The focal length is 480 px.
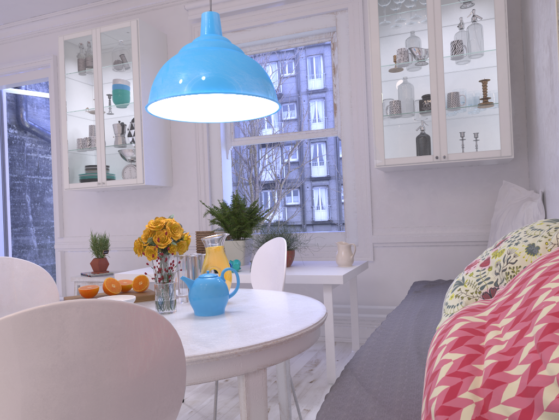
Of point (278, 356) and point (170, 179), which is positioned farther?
point (170, 179)

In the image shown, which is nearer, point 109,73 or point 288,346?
point 288,346

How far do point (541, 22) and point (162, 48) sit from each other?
288 cm

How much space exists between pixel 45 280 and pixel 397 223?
7.75 ft

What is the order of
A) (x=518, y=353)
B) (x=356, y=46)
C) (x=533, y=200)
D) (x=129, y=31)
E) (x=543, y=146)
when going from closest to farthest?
1. (x=518, y=353)
2. (x=543, y=146)
3. (x=533, y=200)
4. (x=356, y=46)
5. (x=129, y=31)

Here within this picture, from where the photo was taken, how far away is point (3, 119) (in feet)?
17.1

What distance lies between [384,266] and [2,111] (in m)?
4.35

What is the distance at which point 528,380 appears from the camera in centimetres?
76

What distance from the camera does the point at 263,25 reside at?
12.8 ft

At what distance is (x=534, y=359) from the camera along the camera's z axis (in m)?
0.76

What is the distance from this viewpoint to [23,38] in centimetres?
475

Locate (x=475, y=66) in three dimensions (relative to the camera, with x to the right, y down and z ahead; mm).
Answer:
(1189, -869, 2934)

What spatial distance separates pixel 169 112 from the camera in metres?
2.20

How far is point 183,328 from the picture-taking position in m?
1.46

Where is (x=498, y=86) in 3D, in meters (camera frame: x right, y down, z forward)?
(1.31, -0.73, 2.89)

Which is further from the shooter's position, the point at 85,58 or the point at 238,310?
the point at 85,58

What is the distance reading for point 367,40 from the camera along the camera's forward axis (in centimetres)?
356

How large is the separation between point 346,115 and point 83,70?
2195mm

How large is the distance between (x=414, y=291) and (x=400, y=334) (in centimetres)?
94

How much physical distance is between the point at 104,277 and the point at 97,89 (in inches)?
59.8

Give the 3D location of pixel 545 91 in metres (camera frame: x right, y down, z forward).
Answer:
(1.35, -0.60, 2.47)

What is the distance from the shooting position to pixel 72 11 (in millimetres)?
4458

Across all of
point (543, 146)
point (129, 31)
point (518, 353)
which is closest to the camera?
point (518, 353)
